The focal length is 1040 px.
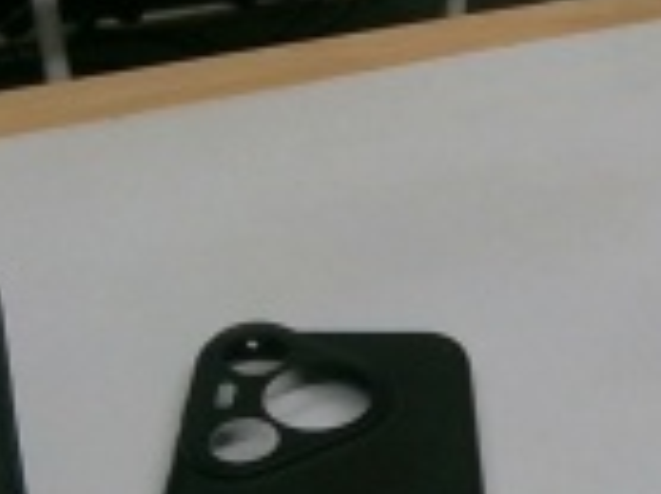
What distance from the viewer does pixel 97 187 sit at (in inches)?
15.82

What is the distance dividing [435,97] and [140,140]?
131 mm

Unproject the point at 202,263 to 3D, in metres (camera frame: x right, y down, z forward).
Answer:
(-0.042, 0.006, 0.355)

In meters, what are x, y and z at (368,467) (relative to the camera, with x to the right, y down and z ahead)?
(0.010, 0.055, 0.253)

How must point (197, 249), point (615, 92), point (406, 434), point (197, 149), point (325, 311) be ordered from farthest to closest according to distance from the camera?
point (615, 92) > point (197, 149) > point (197, 249) > point (325, 311) > point (406, 434)

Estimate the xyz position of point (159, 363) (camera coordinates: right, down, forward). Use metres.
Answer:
(-0.049, 0.034, 0.308)

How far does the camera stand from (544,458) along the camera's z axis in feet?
0.880

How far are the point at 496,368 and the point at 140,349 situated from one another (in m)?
0.106

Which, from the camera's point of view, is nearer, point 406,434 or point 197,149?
point 406,434

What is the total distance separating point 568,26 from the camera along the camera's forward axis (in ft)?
1.964

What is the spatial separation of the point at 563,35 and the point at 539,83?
0.403 ft

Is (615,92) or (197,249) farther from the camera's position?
(615,92)

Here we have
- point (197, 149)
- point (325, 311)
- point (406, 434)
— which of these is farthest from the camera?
point (197, 149)

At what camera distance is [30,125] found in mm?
491

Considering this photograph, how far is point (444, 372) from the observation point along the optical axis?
11.21 inches

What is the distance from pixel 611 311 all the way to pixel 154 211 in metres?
0.168

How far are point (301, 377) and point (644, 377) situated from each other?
10.0 centimetres

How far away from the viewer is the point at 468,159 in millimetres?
416

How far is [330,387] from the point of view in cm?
28.5

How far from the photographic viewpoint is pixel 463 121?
1.471 feet

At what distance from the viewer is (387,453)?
258mm

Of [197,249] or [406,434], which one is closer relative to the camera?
[406,434]

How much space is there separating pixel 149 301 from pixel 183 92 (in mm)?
213
